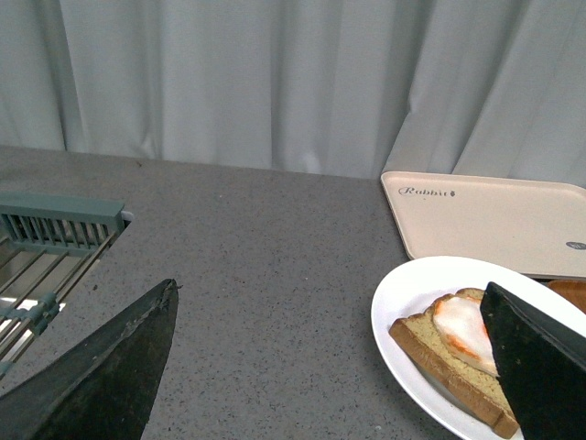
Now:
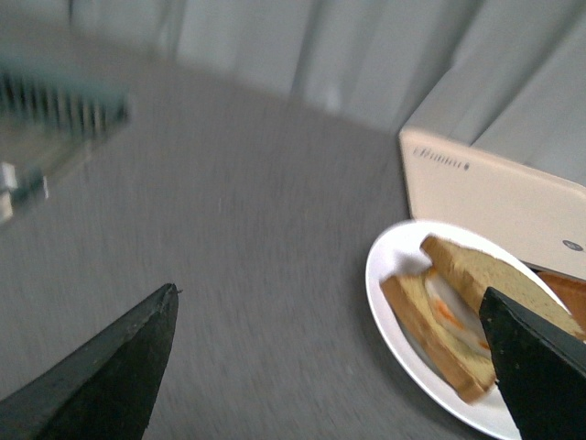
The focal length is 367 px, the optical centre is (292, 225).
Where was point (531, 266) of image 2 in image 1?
[541, 277]
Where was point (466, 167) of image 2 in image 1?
[452, 194]
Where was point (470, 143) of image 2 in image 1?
[449, 171]
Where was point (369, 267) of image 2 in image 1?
[374, 316]
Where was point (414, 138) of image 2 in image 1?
[396, 180]
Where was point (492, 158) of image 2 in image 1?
[475, 179]
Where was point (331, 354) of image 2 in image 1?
[357, 414]
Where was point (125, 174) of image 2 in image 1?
[131, 278]
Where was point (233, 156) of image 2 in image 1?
[229, 237]
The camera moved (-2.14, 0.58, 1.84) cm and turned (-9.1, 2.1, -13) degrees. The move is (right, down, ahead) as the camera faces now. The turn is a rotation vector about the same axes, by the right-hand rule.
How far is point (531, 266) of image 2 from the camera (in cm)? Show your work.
Same point in image 1: (541, 277)
Lens distortion: small
With the camera's turn undone = (541, 277) rotated by (9.1, -2.1, 13) degrees = (506, 269)
Shift in x = 506 − 531 = -25 px
Pixels from centre = 506 − 292 = 214 px
Depth = (focal length × move right − pixels from centre × move ahead) / shift = (367 × (-2.14) − 214 × 1.84) / (-25) = (-785.38 − 393.76) / (-25) = -1179.14 / (-25) = 47.2 cm
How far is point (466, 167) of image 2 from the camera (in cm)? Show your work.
Same point in image 1: (452, 194)
Lens distortion: small
With the camera's turn undone = (452, 194) rotated by (9.1, -2.1, 13) degrees = (449, 171)
Shift in x = 449 − 466 = -17 px
Pixels from centre = 449 − 292 = 157 px
Depth = (focal length × move right − pixels from centre × move ahead) / shift = (367 × (-2.14) − 157 × 1.84) / (-17) = (-785.38 − 288.88) / (-17) = -1074.26 / (-17) = 63.2 cm
